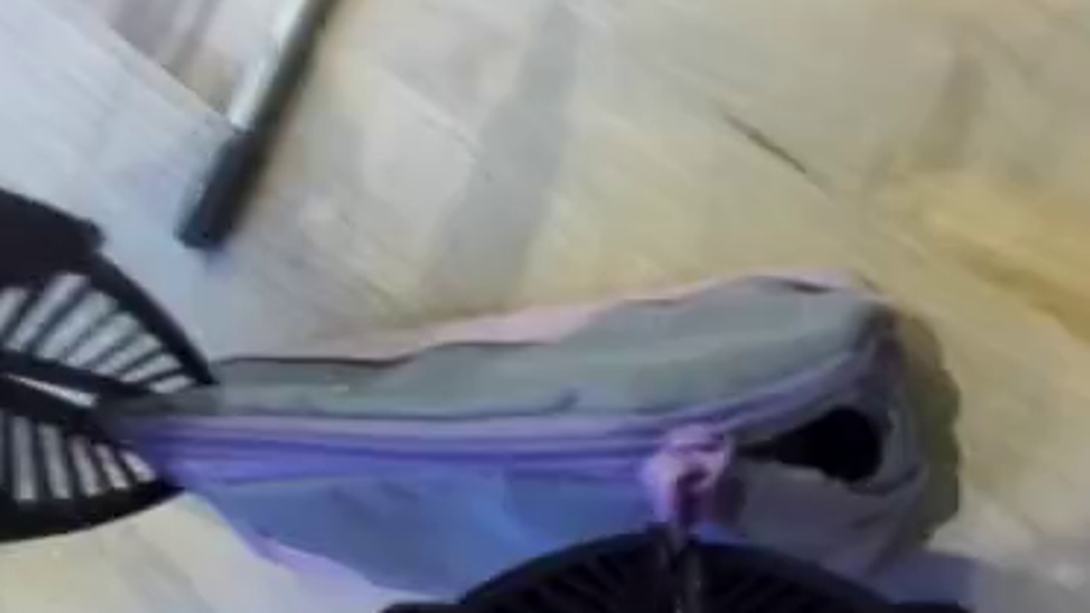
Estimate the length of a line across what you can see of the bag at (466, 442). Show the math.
Actual size ≈ 18.3 cm
Opposite edges: (147, 461), (911, 417)
Size in pixels = √((911 − 147)² + (461 − 417)²) = 765 px
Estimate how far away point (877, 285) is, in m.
0.290
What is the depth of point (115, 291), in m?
0.258
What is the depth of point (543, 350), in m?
0.243
